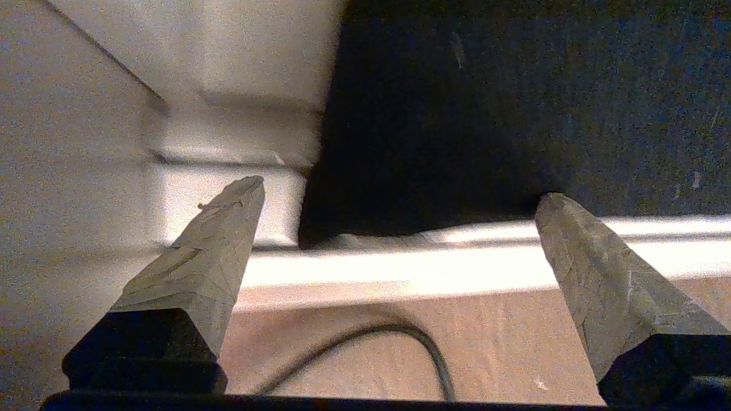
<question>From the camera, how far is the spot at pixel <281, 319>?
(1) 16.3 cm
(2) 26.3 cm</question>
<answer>(2) 26.3 cm</answer>
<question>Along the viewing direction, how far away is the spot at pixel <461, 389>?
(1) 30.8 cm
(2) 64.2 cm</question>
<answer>(1) 30.8 cm</answer>
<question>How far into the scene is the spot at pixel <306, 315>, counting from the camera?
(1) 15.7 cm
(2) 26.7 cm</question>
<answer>(2) 26.7 cm</answer>
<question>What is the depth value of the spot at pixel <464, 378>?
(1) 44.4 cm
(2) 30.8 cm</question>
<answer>(2) 30.8 cm</answer>
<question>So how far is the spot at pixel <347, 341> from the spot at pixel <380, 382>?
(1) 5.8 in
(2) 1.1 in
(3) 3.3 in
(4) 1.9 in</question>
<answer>(4) 1.9 in</answer>
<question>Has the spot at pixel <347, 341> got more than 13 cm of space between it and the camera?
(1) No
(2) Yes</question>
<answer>(2) Yes</answer>
